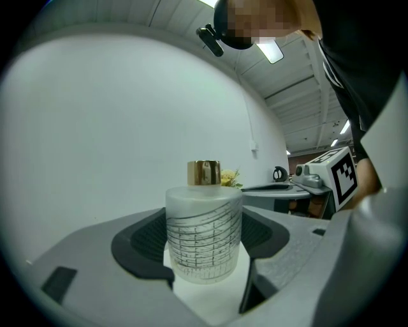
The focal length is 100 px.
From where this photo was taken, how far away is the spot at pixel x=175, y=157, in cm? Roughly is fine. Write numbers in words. forty-two centimetres
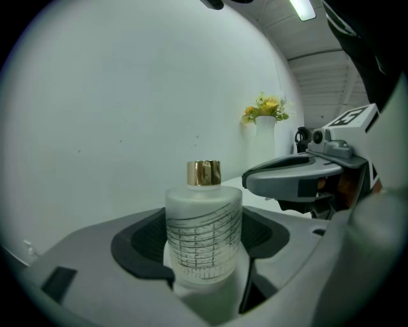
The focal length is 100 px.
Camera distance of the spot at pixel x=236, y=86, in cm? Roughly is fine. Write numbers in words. thirty-three centimetres
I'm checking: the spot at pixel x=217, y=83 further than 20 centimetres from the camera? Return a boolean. true
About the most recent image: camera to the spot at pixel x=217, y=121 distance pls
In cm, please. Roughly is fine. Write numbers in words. thirty-one centimetres
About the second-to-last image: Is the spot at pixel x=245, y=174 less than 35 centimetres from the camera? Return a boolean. false
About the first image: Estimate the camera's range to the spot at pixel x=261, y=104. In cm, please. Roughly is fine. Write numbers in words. one hundred eight centimetres
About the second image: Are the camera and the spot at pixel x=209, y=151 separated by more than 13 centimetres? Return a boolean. true
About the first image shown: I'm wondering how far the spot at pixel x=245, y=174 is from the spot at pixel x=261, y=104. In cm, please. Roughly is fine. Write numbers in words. one hundred five centimetres
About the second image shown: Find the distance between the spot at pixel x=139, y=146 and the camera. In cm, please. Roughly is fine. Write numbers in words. twenty-one centimetres
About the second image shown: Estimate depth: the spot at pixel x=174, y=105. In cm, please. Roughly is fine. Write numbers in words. twenty-three centimetres
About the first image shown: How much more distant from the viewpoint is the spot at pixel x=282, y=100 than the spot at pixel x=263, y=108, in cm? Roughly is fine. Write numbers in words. seventeen centimetres
